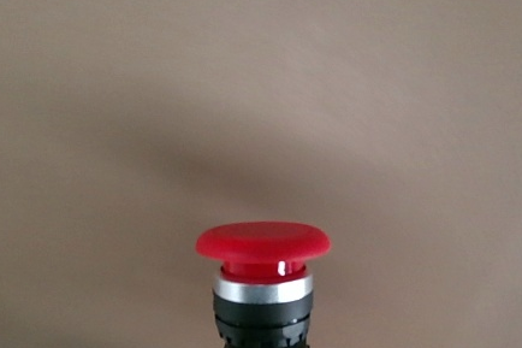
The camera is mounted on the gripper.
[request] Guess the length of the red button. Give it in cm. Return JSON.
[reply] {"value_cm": 4}
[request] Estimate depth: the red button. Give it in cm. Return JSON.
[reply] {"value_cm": 12}
